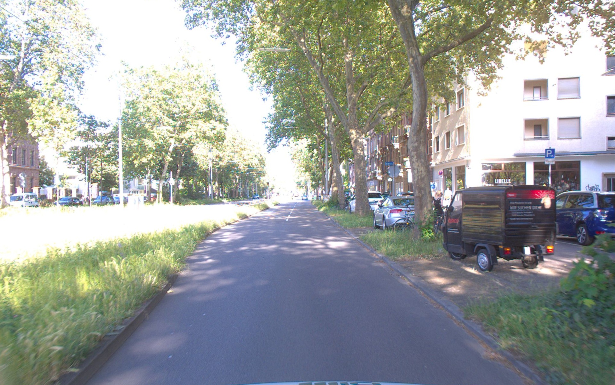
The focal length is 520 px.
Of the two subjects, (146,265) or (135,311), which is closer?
(135,311)

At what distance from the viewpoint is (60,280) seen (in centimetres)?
753

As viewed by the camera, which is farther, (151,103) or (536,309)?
(151,103)

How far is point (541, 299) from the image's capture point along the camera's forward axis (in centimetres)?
567

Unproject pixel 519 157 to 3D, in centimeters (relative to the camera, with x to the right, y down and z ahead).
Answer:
(1608, -237, 4019)

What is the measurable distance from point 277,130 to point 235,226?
3633cm

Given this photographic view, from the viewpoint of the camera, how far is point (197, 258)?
40.2 feet

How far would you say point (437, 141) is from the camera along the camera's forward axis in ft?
171

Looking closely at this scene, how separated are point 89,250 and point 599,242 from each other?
8.88m

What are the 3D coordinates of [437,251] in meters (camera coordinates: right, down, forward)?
(2.89, 1.36, 11.96)

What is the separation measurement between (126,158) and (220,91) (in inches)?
669

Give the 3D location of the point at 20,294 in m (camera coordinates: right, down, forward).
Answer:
(-3.56, 1.22, 6.32)

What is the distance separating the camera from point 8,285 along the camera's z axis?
272 inches

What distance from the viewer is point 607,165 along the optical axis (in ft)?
127

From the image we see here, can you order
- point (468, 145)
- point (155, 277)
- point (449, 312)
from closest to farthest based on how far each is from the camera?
point (449, 312), point (155, 277), point (468, 145)

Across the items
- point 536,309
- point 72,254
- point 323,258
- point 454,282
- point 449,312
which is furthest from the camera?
point 323,258

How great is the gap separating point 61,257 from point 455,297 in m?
7.33

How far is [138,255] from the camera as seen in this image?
9.10 meters

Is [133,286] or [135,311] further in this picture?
[133,286]

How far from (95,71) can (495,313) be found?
49246 millimetres

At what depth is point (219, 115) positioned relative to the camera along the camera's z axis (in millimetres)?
70467

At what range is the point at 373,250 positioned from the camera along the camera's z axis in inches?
553

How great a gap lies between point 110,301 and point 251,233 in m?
13.5
